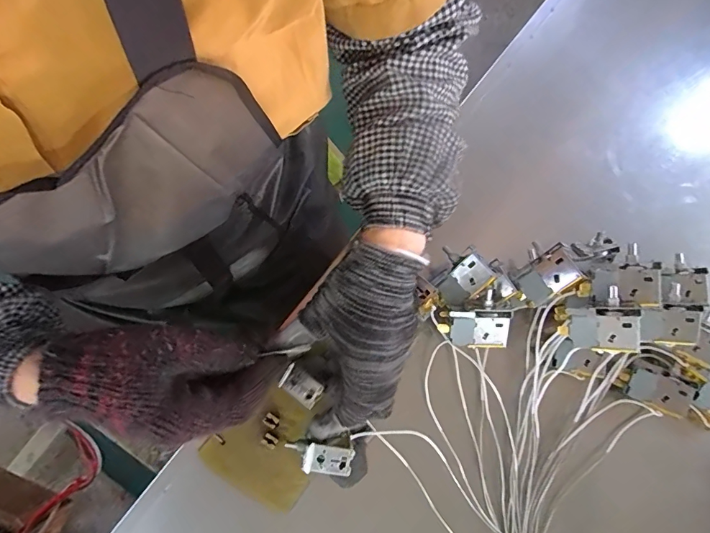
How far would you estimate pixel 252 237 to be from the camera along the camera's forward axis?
1.458ft

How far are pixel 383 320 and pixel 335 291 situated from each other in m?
0.04

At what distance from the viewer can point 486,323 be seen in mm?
369

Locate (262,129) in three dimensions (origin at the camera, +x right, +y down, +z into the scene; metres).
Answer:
(-0.057, -0.084, 0.258)

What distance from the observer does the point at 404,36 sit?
291 millimetres

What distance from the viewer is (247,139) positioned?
0.25 m

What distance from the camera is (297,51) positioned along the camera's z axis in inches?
9.99

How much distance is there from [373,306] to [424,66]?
6.89 inches

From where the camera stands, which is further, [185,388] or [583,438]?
[583,438]

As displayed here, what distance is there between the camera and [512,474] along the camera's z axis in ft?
1.29

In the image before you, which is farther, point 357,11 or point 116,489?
point 116,489

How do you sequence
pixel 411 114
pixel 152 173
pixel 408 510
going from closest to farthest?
pixel 152 173 < pixel 411 114 < pixel 408 510

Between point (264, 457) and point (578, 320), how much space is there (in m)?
0.31

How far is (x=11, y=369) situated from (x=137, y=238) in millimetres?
110

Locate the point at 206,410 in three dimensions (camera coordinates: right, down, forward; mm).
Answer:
(-97, 93, 274)

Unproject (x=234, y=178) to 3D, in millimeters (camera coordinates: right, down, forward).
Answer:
(-77, -57, 270)

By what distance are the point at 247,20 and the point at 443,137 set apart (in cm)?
16.5

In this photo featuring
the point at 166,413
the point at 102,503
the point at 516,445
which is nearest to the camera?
the point at 166,413

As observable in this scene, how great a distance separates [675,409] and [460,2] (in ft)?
1.31

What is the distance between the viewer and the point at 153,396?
10.38 inches

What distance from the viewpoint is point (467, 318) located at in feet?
1.21

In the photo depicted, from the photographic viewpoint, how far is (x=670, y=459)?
0.43m

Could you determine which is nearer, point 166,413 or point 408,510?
point 166,413
